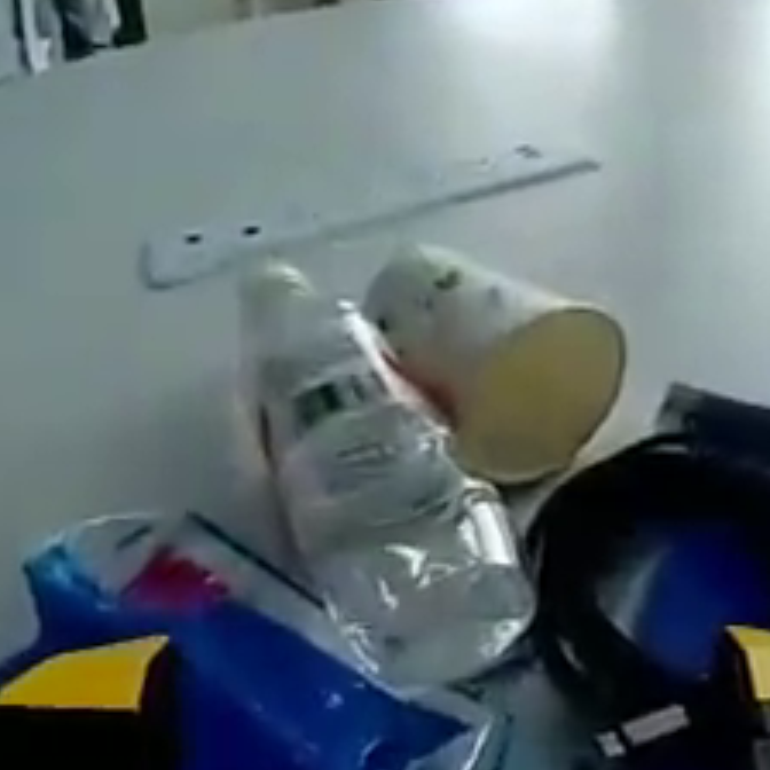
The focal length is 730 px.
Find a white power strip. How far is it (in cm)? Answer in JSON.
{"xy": [190, 252], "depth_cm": 38.3}
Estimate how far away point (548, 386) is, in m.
0.229
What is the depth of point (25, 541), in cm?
22.9
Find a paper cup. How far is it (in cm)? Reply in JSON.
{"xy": [510, 355], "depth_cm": 21.6}
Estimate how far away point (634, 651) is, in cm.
17.5
